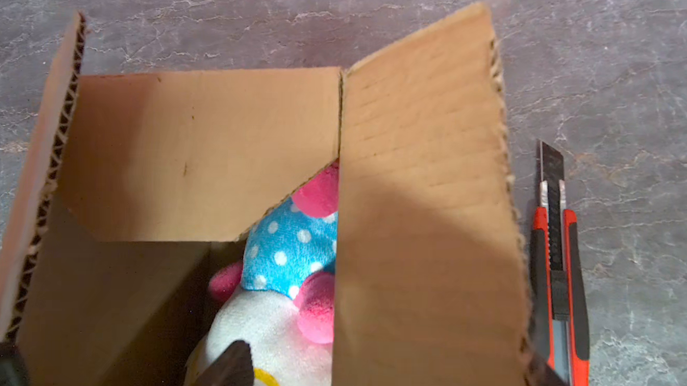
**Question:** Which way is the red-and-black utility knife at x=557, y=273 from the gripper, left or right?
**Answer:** right

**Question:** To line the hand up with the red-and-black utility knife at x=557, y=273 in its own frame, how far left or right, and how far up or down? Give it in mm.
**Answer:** 136 to the right, then 95 down

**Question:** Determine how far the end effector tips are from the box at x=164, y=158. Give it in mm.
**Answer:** 104

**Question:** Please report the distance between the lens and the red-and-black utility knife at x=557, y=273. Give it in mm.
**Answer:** 254

